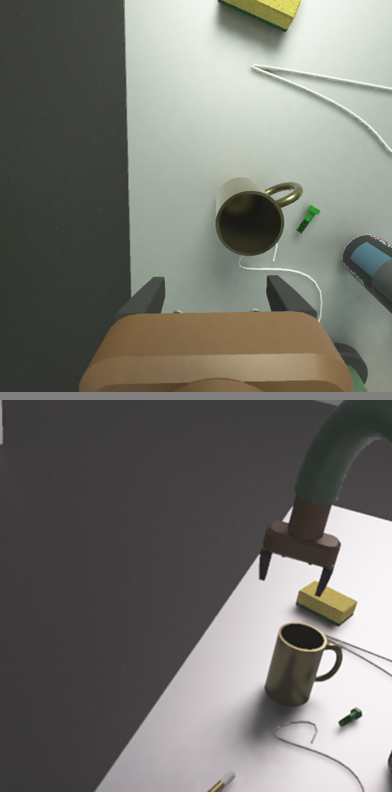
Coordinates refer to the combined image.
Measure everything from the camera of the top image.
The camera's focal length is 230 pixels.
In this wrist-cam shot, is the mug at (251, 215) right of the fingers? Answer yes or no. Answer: yes
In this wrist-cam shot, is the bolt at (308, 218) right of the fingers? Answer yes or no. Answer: yes
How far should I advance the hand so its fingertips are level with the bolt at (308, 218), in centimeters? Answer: approximately 16 centimeters
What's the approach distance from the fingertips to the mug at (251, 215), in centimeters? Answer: approximately 17 centimeters
